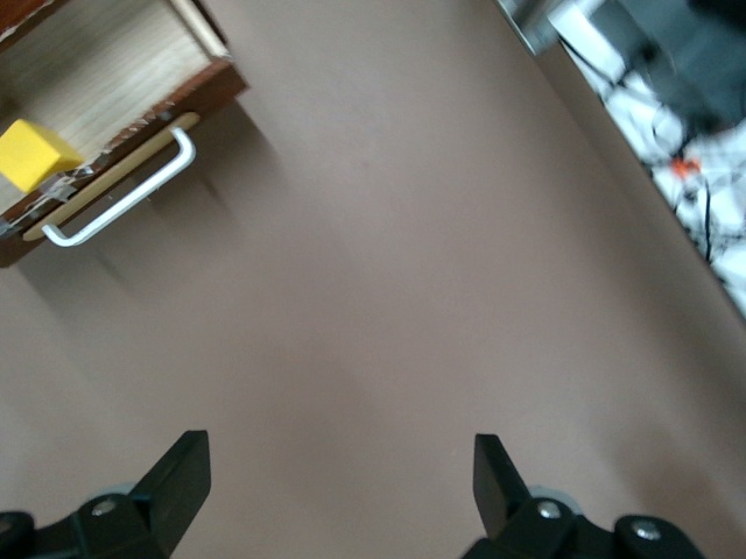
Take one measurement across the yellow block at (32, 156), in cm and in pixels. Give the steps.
True span ~ 6.3 cm
Opposite edges: (10, 179), (56, 133)
Apparent span = sqrt((56 - 10)**2 + (179 - 133)**2) = 65 px
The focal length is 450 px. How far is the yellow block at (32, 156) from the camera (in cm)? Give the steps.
Distance = focal length * true span / apparent span = 450 * 6.3 / 65 = 43.6 cm
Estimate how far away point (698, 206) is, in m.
0.505
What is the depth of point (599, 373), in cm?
62.0
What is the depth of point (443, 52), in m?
0.588
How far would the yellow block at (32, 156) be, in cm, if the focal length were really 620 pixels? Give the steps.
Distance = focal length * true span / apparent span = 620 * 6.3 / 65 = 60.1 cm
